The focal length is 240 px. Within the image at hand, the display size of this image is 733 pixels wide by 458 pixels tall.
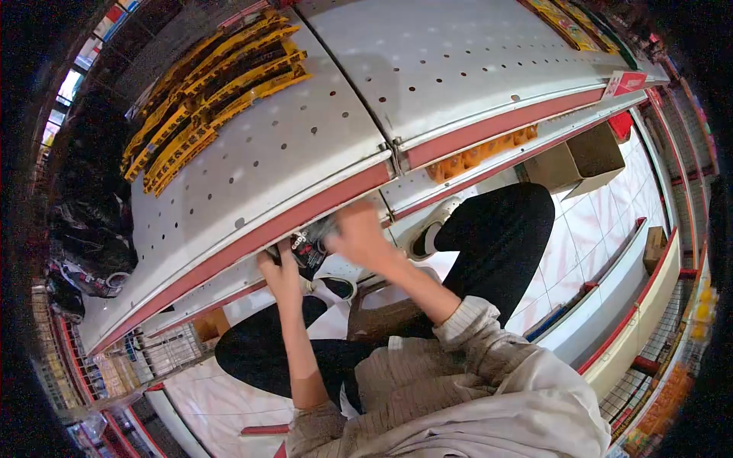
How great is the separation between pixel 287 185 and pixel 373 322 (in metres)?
0.51

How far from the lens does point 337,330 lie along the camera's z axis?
87.4 cm

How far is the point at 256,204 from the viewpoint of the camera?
0.15 metres

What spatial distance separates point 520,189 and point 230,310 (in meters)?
1.13

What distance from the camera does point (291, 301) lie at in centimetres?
30.4

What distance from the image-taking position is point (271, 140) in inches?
6.06

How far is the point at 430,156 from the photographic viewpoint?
16.7 centimetres

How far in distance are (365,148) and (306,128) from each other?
0.05 metres

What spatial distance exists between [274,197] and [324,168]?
0.04 m

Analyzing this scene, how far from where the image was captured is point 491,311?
0.34 meters

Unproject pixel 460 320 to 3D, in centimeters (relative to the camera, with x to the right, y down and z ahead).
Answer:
(14.7, 13.6, 33.1)

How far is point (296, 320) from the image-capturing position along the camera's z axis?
310 mm

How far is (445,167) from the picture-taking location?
395 mm

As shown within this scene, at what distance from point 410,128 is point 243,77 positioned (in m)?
0.13

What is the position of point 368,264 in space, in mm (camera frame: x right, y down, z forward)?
(2, 43, 334)

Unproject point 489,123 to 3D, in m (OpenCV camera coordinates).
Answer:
(0.099, -0.090, 0.155)

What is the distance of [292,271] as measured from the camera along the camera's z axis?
1.009 ft

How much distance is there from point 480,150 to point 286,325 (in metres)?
0.44

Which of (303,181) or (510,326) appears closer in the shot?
(303,181)
